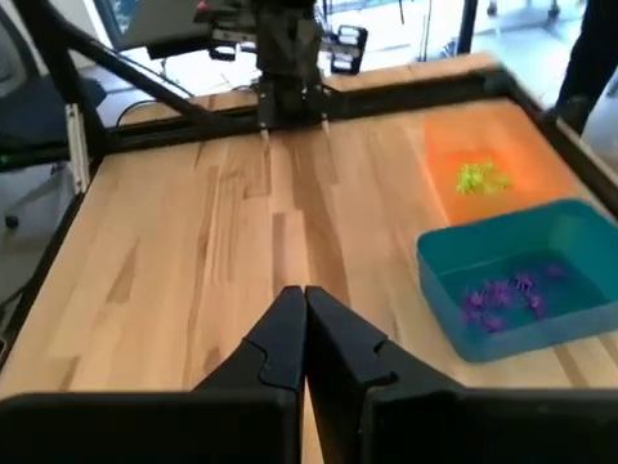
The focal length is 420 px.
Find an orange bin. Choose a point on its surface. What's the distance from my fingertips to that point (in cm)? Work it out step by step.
Where the fingertips would meet: pixel (308, 302), depth ≈ 10.9 cm
Orange bin: pixel (487, 133), depth ≈ 64.1 cm
Forward = object depth - fingertip depth = 64.1 - 10.9 = 53.2 cm
Right of the fingertips ≈ 32.8 cm
Down from the fingertips ≈ -17.0 cm
Straight-line distance = √(forward² + right² + down²) = √(53.2² + 32.8² + (-17.0)²) = 64.8 cm
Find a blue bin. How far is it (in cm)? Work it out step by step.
Location: (599, 277)
Edges: (529, 209), (561, 342)
Apparent size = √((561 - 529)² + (342 - 209)²) = 137 px
Actual size ≈ 14.0 cm
Depth = focal length · actual size / apparent size = 420 · 14.0 / 137 = 42.9 cm
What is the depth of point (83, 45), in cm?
64.8
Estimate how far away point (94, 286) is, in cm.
54.5
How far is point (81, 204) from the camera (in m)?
0.69
